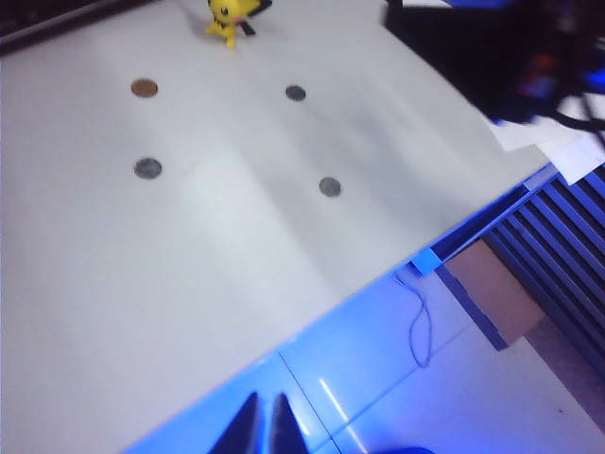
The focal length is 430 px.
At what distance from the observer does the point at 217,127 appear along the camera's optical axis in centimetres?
35.2

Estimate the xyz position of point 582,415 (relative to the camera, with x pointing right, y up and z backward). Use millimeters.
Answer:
(687, -473, -1084)

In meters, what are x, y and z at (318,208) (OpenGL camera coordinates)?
(0.006, 0.015, -0.336)

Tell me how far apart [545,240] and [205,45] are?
0.943 m

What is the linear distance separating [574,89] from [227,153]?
0.780 ft

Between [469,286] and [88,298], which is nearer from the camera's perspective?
[88,298]

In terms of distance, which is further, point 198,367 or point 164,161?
point 164,161

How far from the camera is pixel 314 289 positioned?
0.994 feet

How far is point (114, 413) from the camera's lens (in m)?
0.240

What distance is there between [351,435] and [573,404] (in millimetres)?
599

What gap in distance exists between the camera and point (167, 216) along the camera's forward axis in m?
0.304

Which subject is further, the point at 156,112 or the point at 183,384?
the point at 156,112

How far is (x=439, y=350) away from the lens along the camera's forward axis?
1075mm

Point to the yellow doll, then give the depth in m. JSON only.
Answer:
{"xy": [228, 19], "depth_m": 0.374}

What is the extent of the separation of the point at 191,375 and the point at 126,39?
0.291 m

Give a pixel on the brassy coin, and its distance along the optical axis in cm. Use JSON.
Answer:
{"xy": [145, 87], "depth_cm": 35.4}

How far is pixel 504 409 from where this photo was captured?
3.427ft

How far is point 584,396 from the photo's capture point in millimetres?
1102

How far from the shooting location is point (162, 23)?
394 millimetres
